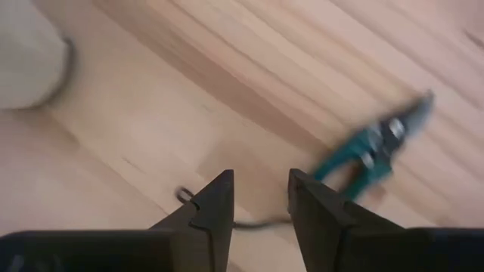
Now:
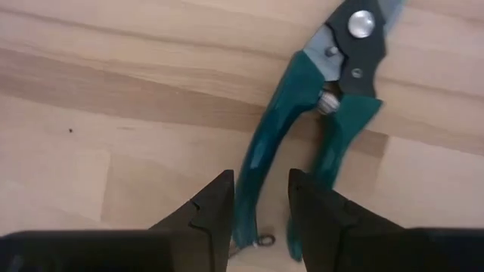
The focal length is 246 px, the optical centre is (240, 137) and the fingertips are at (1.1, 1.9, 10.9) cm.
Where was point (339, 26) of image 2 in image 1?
[386, 124]
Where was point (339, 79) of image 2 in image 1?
[377, 152]
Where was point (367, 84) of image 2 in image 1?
[390, 159]
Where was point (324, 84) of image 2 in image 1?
[369, 149]
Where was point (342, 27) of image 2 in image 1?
[386, 124]
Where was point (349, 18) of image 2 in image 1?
[390, 120]
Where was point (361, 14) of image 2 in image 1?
[397, 122]
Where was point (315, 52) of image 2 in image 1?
[370, 131]
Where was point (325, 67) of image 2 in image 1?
[372, 141]
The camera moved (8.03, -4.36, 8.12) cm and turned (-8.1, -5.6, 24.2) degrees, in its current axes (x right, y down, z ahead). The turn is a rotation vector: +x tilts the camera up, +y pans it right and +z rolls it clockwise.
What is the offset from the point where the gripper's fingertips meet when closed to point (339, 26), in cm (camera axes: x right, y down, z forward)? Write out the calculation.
Match in image 1: (386, 124)
Lens distortion: small
Without the rotation = (386, 124) rotated by (8.1, 5.6, -24.2) degrees = (398, 17)
Disparity in x = 398 − 339 = 59 px
Pixels from centre = 398 − 240 = 158 px
Depth = (focal length × move right − pixels from centre × move ahead) ÷ disparity = (246 × 8.03 − 158 × 8.12) ÷ 59 = (1975.38 − 1282.96) ÷ 59 = 692.42 ÷ 59 = 11.7 cm
Right of the camera = (x − centre x) × depth ÷ focal length = (339 − 240) × 11.7 ÷ 246 = 4.7 cm
Down from the camera = (y − centre y) × depth ÷ focal length = (26 − 137) × 11.7 ÷ 246 = -5.3 cm
From the fingertips = (right, down, depth) − fingertips = (4.7, -5.3, 11.7) − (1.1, 1.9, 10.9) = (3.6, -7.2, 0.8) cm
Between the fingers? no
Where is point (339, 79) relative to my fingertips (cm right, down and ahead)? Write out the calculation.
Match in image 1: (377, 152)
Lens distortion: small
Without the rotation = (377, 152) rotated by (8.1, 5.6, -24.2) degrees = (399, 50)
Disparity in x = 399 − 339 = 60 px
Pixels from centre = 399 − 240 = 159 px
Depth = (focal length × move right − pixels from centre × move ahead) ÷ disparity = (246 × 8.03 − 159 × 8.12) ÷ 60 = (1975.38 − 1291.08) ÷ 60 = 684.3 ÷ 60 = 11.4 cm
Right of the camera = (x − centre x) × depth ÷ focal length = (339 − 240) × 11.4 ÷ 246 = 4.6 cm
Down from the camera = (y − centre y) × depth ÷ focal length = (79 − 137) × 11.4 ÷ 246 = -2.7 cm
From the fingertips = (right, down, depth) − fingertips = (4.6, -2.7, 11.4) − (1.1, 1.9, 10.9) = (3.5, -4.6, 0.5) cm
Between the fingers? no
